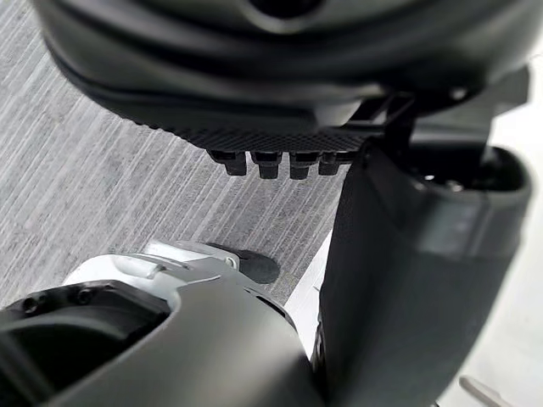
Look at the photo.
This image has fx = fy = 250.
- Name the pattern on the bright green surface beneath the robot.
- The surface is grey, with streaky lines.
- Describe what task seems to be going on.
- No clear task can be made out, as the view is mostly filled by robot parts above a grey streaked surface.
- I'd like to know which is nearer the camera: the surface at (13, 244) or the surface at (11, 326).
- The surface at (11, 326) is closer to the camera.
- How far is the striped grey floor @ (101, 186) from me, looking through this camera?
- Roughly 561 mm.
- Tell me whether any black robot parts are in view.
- Yes, there are black robot parts in view.
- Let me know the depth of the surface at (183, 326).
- Somewhere near 93 mm.
